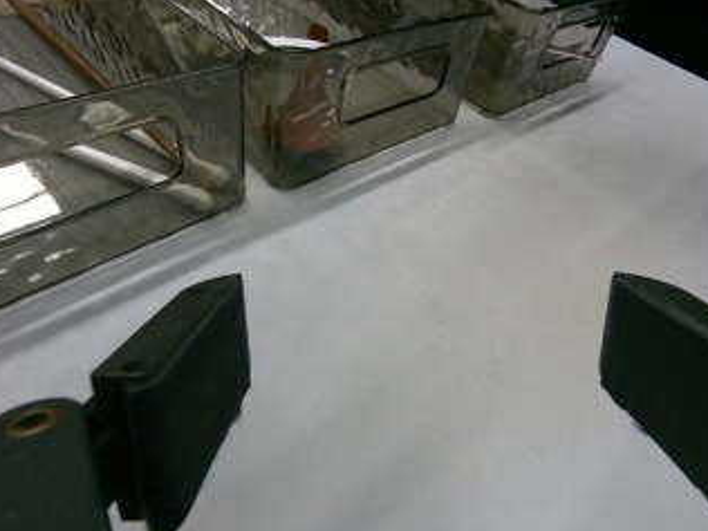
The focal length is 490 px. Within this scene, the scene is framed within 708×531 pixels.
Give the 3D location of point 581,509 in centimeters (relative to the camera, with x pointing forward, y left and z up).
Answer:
(16.9, -8.3, -8.9)

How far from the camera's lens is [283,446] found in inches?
6.83

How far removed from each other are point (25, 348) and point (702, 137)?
471mm

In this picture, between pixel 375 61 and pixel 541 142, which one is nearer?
pixel 375 61

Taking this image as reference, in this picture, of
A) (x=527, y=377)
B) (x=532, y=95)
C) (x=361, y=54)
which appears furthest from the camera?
(x=532, y=95)

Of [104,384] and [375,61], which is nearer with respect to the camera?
[104,384]

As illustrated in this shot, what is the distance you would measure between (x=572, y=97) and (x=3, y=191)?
1.292 ft

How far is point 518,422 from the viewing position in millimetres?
190

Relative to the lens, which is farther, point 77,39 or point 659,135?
point 659,135

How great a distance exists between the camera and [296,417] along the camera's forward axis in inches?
7.13

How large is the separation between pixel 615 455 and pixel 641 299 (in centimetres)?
13.5

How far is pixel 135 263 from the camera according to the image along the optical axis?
219mm

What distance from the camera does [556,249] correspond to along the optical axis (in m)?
0.263

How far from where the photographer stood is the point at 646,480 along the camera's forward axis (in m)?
0.179

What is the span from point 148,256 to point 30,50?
0.650 ft

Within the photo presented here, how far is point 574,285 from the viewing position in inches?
9.68

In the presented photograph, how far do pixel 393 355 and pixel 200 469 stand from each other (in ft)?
0.434

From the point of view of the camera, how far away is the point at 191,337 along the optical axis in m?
0.076

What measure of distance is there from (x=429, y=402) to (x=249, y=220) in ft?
0.409

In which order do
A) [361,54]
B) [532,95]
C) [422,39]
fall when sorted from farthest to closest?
[532,95], [422,39], [361,54]

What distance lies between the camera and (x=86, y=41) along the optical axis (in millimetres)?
325

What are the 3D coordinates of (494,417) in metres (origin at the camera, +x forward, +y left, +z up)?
(0.190, -0.056, -0.061)

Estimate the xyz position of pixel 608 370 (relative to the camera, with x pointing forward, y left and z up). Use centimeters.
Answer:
(9.3, -5.1, -2.1)
